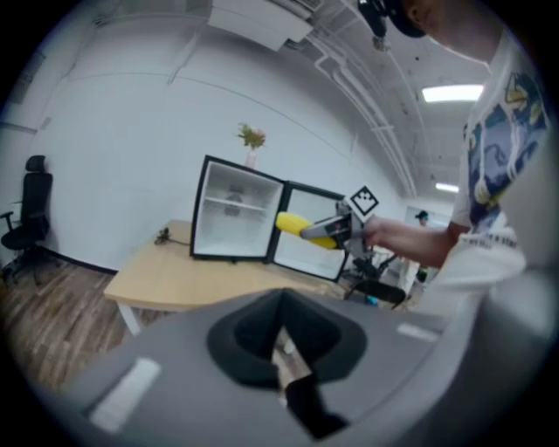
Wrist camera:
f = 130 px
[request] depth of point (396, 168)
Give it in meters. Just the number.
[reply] 2.48
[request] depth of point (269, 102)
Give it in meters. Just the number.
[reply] 1.18
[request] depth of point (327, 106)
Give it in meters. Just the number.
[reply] 1.55
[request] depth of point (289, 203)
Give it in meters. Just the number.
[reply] 0.66
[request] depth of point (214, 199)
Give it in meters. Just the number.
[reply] 0.59
